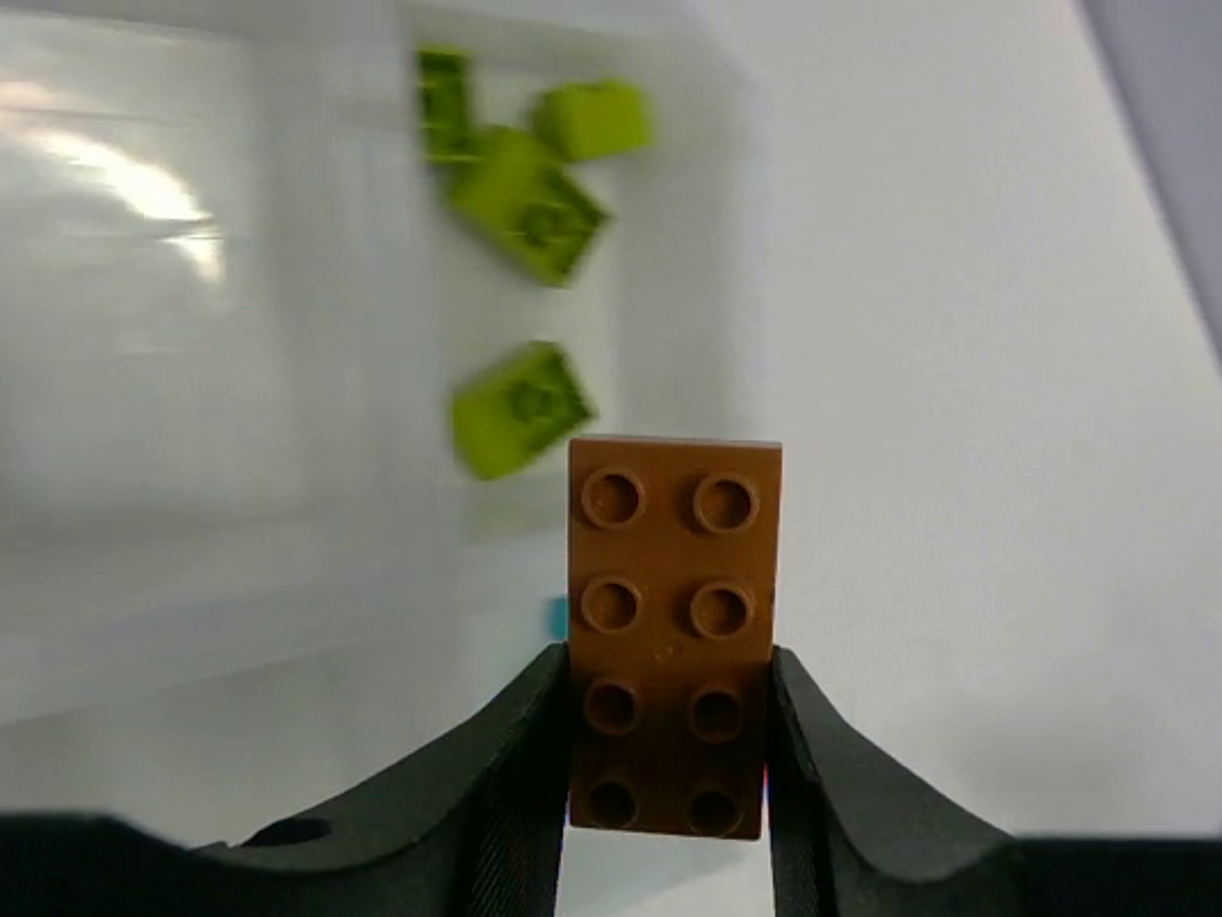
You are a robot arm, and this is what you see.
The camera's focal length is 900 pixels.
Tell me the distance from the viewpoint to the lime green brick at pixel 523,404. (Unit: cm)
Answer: The depth is 31.7 cm.
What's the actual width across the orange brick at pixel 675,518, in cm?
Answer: Looks like 2.9 cm.
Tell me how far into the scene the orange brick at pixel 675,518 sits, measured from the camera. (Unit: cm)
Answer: Somewhere near 12.6 cm.
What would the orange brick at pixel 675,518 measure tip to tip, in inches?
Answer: I make the orange brick at pixel 675,518 about 2.3 in.
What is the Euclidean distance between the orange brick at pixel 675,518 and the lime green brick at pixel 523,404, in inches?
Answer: They're about 8.1 in apart.
